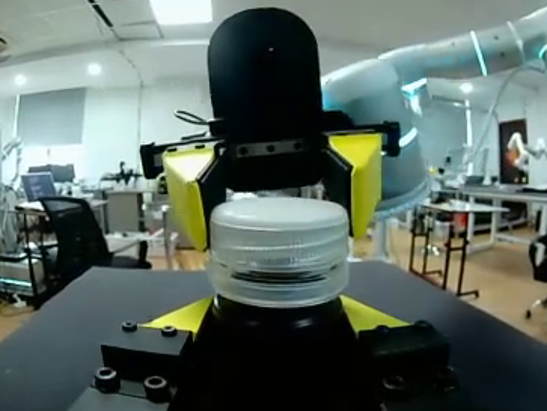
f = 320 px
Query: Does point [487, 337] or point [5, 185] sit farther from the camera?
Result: Point [5, 185].
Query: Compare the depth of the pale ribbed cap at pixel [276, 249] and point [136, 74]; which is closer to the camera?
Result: The pale ribbed cap at pixel [276, 249].
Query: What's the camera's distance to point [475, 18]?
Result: 2.37 meters.
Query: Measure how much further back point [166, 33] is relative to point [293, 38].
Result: 2.74 meters.
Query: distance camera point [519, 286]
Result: 2.55 meters.
